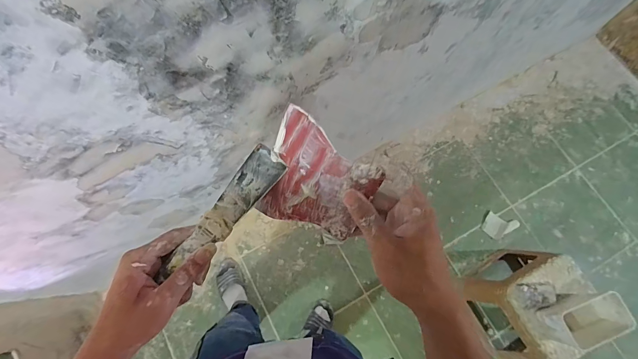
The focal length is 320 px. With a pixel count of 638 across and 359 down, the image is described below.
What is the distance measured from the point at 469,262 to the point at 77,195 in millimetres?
1486

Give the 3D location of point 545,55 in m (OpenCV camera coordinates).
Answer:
(1.233, -0.673, 1.766)

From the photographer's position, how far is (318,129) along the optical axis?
0.924ft

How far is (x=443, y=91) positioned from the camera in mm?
1352

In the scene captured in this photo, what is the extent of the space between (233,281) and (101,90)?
1.052m

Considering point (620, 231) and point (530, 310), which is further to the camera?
point (620, 231)

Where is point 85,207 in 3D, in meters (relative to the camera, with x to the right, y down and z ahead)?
(-0.523, 0.063, 0.726)

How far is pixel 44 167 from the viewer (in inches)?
21.86

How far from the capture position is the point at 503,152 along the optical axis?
5.461ft

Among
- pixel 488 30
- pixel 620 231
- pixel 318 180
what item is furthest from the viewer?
pixel 620 231

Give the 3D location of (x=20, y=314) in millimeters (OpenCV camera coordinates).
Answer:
(-877, 398, 955)

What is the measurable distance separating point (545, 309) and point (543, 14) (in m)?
1.031

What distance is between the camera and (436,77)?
3.863 ft

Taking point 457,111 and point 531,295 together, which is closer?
point 531,295

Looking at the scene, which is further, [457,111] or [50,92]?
[457,111]

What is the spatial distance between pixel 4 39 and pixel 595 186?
218.0 centimetres

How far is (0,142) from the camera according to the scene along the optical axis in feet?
1.518

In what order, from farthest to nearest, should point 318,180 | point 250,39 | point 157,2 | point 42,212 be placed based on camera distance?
point 42,212, point 250,39, point 157,2, point 318,180

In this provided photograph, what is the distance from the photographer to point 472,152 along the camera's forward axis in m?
1.643

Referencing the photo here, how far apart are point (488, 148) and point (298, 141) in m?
1.571

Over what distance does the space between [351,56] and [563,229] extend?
147.8 centimetres

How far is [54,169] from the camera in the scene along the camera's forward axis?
57.1 centimetres

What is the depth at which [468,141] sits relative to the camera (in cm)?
168.2
